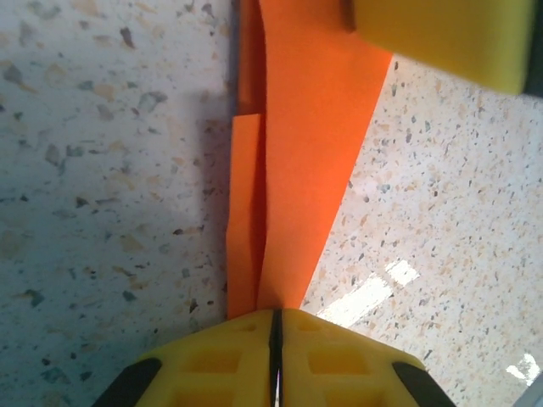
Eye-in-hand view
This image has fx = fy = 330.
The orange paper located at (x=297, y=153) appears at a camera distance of 8.3 centimeters.
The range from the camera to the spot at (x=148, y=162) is 6.9 centimeters.
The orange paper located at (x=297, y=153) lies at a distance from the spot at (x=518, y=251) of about 15.1 centimeters.
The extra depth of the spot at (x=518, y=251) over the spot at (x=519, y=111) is 2.7 centimeters.
